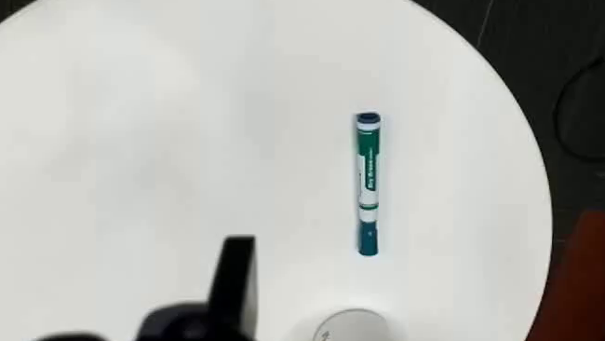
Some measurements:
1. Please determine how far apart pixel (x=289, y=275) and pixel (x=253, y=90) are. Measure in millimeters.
181
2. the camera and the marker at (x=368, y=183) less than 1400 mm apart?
yes
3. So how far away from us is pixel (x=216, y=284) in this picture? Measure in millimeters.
134
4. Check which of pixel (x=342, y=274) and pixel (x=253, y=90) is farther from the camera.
pixel (x=342, y=274)
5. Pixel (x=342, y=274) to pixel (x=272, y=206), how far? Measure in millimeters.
100
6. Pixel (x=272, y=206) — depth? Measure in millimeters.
594
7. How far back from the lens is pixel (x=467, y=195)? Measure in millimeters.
617
